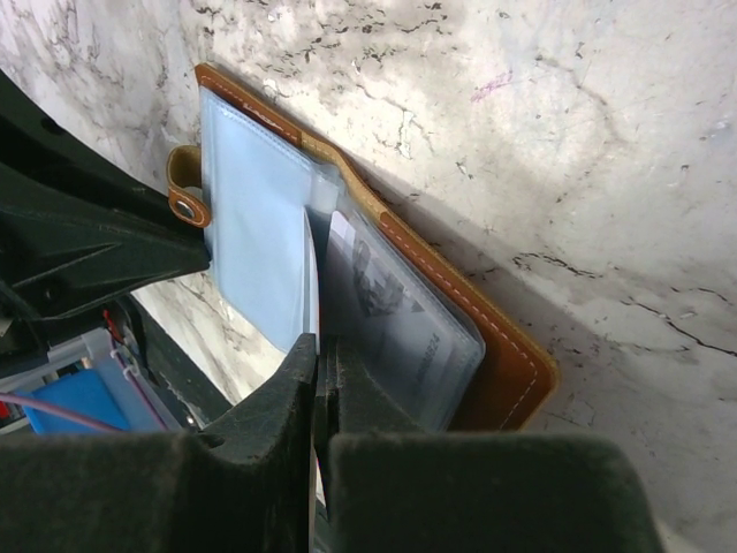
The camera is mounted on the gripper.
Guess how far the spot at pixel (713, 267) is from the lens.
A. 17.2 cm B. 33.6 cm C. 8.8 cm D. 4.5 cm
C.
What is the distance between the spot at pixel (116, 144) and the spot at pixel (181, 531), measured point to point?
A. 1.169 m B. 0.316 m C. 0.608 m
B.
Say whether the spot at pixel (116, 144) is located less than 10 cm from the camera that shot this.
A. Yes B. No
B.
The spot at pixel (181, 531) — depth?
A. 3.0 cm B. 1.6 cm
A.
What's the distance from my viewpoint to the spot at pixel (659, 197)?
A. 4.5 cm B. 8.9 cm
B.
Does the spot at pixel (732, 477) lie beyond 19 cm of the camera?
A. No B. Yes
A.
